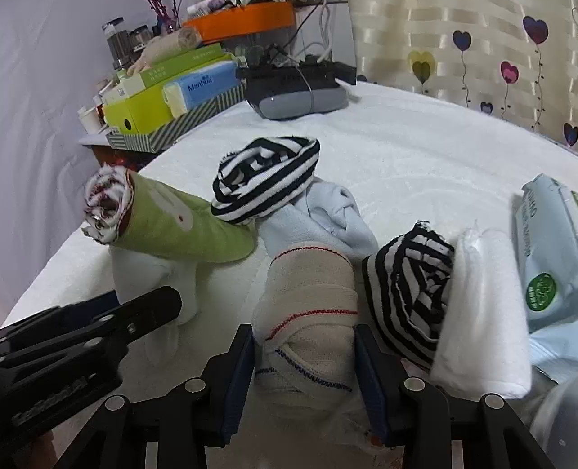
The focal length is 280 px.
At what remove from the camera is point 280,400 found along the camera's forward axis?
0.313 feet

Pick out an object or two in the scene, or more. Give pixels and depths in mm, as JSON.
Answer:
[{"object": "pale blue cloth", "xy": [334, 222], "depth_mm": 151}, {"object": "striped-and-white roll", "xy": [438, 303], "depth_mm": 117}, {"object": "black-white striped roll", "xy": [267, 177], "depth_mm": 148}, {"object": "green roll", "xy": [177, 227], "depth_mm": 133}, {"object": "black VR headset", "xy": [298, 87], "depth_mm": 336}]

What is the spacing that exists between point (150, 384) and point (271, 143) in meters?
0.161

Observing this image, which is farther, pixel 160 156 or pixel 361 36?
pixel 361 36

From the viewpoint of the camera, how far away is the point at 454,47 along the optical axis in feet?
1.254

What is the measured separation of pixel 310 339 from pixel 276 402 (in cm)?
3.2

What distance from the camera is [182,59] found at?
0.438 meters

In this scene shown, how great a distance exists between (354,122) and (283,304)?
0.966ft

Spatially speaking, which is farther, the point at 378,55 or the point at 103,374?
the point at 378,55

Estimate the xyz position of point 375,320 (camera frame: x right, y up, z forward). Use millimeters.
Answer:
(43, -43, 129)

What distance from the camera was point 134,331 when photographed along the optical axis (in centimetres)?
10.8

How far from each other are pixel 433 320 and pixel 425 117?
1.064ft

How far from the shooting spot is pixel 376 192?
0.225 metres

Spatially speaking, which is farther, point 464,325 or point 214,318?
point 214,318

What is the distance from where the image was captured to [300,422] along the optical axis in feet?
0.372

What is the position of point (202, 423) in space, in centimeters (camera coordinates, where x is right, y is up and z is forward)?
(-2.5, -5.1, 6.0)

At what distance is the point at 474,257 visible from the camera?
0.124 metres

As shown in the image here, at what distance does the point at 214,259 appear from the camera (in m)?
0.173
